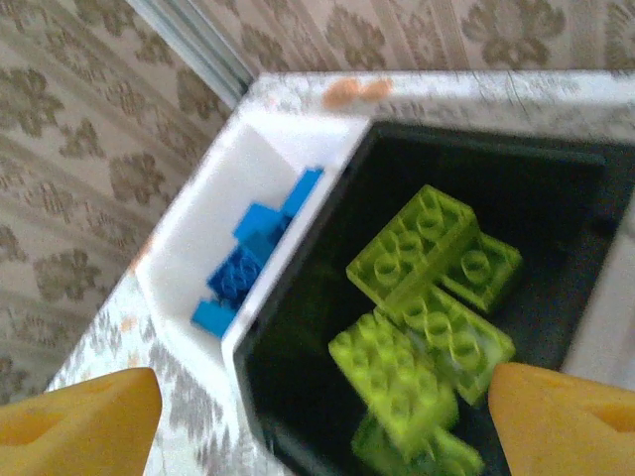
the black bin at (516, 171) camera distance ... 16.0cm
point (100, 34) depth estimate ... 41.2cm
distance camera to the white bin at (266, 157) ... 29.7cm
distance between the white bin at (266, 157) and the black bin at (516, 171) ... 18.7cm
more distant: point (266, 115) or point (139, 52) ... Point (139, 52)
